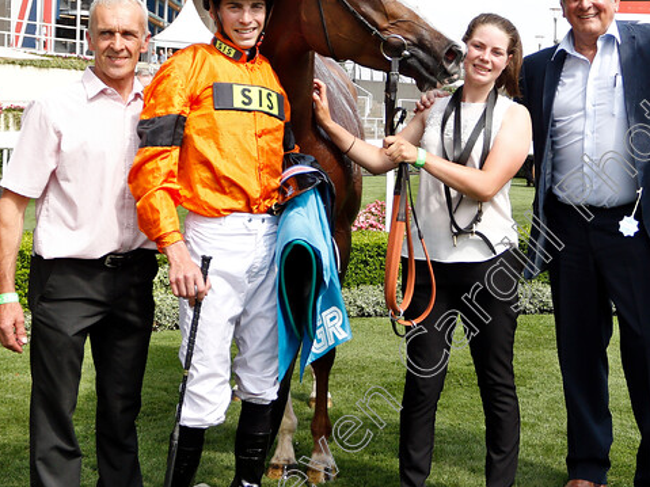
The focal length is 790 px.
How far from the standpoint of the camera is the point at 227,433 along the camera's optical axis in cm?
397

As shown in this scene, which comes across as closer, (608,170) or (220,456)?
(608,170)

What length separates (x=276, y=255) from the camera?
256cm

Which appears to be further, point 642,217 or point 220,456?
point 220,456

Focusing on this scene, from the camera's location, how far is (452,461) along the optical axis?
351 centimetres

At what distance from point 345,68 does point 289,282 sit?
2.73 meters

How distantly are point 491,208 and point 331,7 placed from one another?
0.95 meters

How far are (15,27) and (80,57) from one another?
282 cm

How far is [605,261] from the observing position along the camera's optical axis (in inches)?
114

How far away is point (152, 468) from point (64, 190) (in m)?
1.38

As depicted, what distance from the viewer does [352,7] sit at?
9.46ft

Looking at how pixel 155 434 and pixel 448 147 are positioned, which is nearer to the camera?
pixel 448 147

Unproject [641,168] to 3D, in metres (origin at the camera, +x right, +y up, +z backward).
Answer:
(1.17, 0.28, -2.80)

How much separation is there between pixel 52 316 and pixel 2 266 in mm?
231

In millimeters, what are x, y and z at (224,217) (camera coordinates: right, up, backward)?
(-309, 82, -2516)

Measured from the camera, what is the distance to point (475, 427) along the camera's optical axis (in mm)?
3930

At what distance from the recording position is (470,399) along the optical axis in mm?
4369

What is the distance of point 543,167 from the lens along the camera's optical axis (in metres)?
3.02

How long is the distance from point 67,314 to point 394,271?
1.09m

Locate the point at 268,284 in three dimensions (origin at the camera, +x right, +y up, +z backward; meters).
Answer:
(-0.18, -0.13, -2.60)

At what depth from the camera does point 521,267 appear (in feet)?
9.47
